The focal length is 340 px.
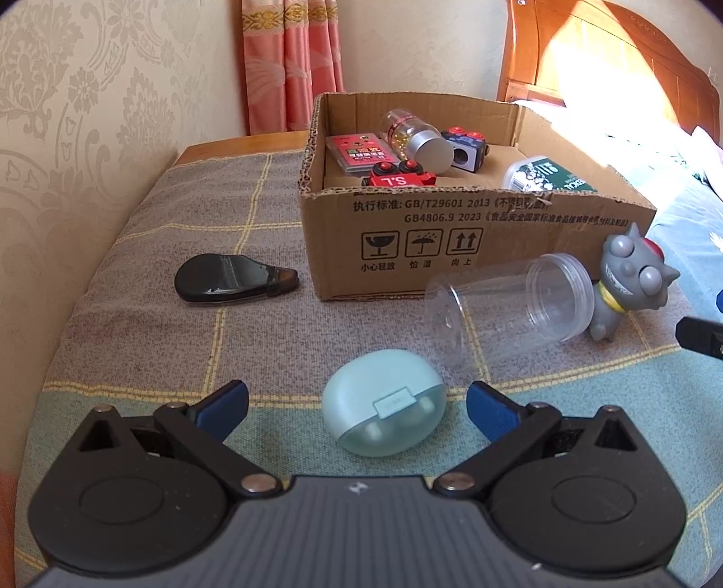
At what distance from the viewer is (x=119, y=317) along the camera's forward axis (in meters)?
0.193

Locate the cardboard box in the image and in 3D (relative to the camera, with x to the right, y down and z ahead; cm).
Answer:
(457, 235), at (5.6, -3.8, 18.0)

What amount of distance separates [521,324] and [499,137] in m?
0.315

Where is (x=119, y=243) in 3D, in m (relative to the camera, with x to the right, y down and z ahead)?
(-0.223, -0.057, 0.255)

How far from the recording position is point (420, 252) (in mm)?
188

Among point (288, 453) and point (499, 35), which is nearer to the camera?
point (288, 453)

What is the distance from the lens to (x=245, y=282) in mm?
211

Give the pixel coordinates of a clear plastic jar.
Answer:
(509, 310)

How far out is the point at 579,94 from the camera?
0.945 m

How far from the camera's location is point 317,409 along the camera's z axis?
16.8cm

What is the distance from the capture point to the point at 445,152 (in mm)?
274

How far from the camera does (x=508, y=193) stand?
0.162 metres

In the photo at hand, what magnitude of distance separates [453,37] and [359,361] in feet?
4.861

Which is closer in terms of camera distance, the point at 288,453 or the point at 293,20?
the point at 288,453

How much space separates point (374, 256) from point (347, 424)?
0.304 feet

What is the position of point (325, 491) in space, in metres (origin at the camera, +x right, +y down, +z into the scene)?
(-0.006, 0.036, 0.057)

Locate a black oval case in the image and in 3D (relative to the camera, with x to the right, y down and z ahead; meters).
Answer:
(228, 281), at (-0.085, -0.015, 0.212)

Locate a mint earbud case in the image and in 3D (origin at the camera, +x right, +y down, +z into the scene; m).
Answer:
[383, 403], at (0.012, 0.044, 0.146)

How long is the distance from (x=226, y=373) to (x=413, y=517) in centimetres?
15.4

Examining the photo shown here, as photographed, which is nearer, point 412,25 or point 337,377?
point 337,377

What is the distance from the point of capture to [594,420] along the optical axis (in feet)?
0.246
